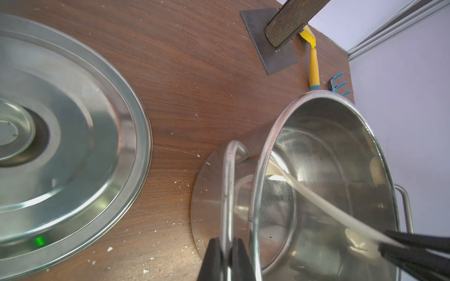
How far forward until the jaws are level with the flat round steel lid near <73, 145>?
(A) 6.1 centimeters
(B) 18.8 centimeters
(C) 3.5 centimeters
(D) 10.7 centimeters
D
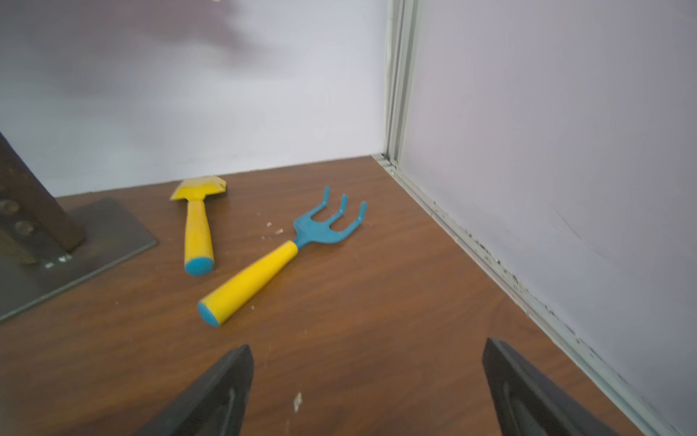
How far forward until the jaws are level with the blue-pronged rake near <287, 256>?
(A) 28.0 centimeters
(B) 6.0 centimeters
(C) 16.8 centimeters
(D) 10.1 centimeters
C
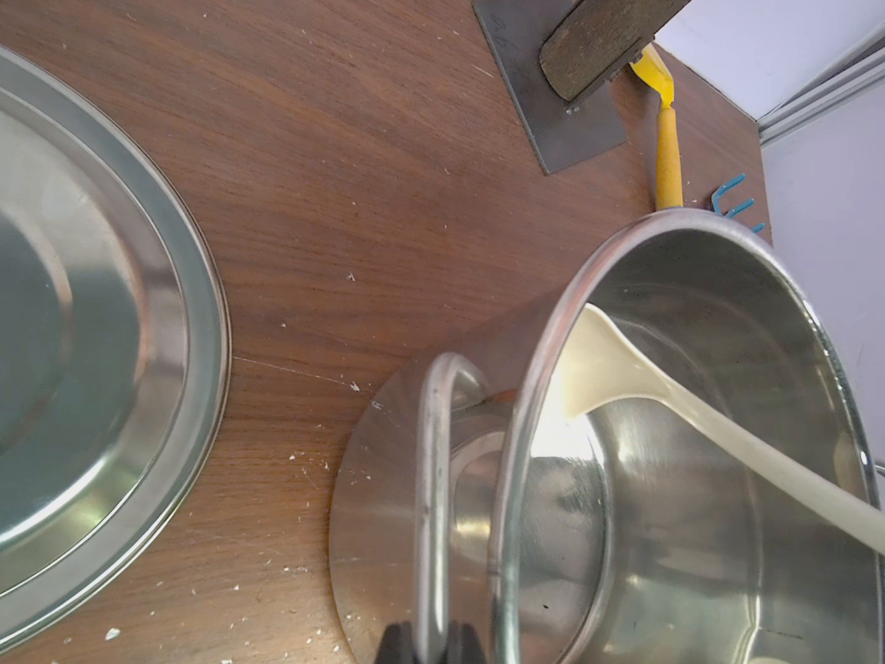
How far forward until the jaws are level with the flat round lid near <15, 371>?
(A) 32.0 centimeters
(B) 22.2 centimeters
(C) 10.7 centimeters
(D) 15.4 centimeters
C
